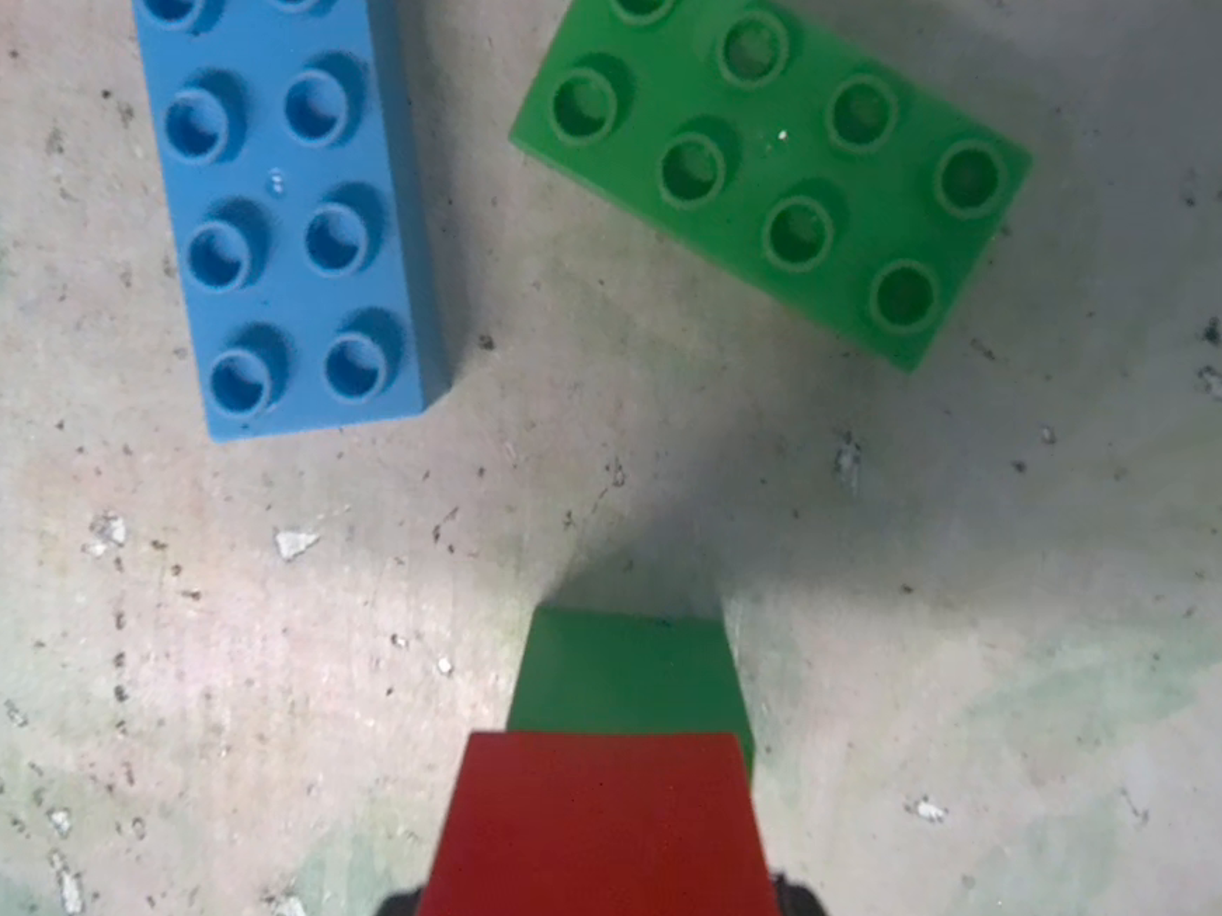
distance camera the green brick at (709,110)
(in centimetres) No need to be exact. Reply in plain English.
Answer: The range from the camera to the green brick at (709,110) is 13 cm.
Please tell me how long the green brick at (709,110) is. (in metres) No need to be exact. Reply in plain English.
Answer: From one end to the other, the green brick at (709,110) is roughly 0.06 m.
